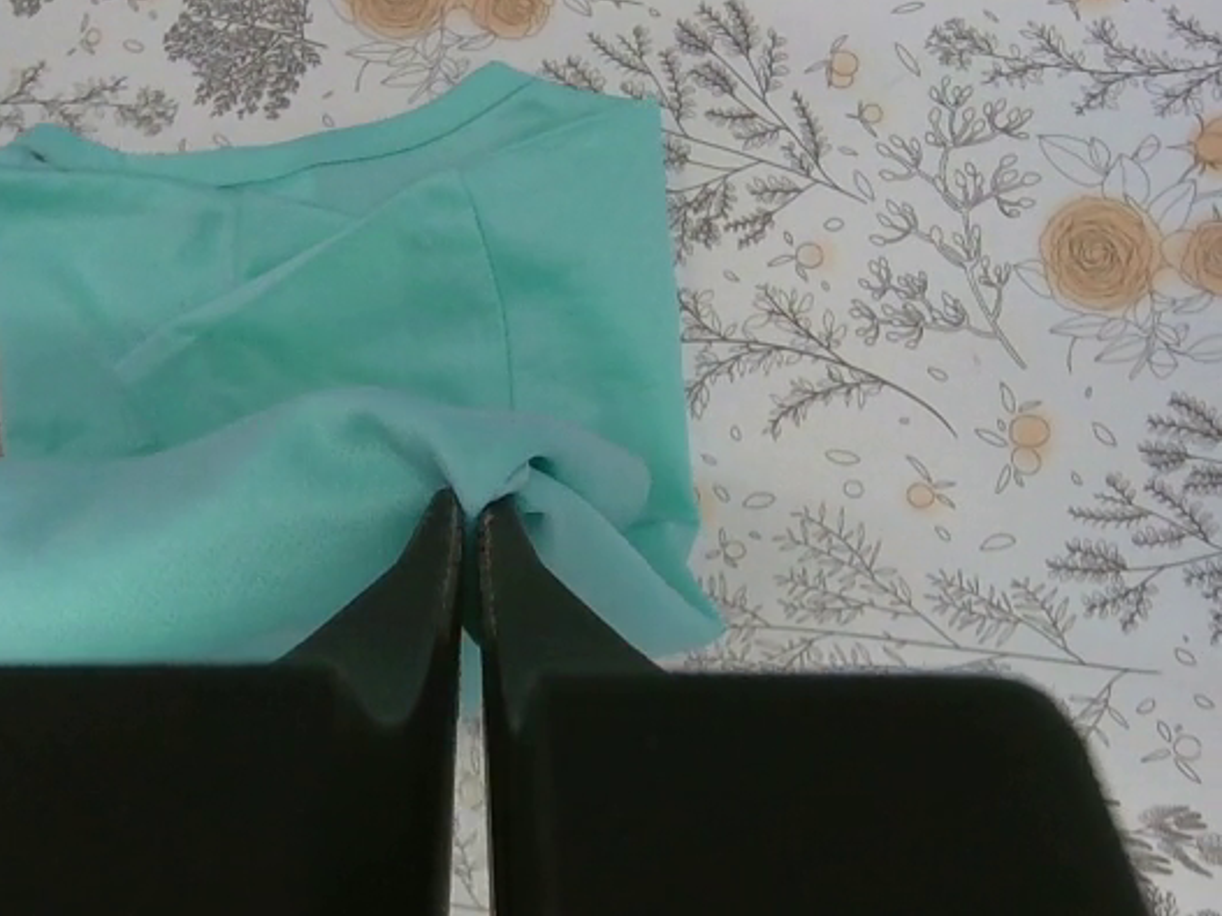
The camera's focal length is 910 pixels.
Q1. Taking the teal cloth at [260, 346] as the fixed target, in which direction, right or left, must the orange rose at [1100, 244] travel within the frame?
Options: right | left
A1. left

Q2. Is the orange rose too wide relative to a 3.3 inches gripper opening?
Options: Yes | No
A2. No

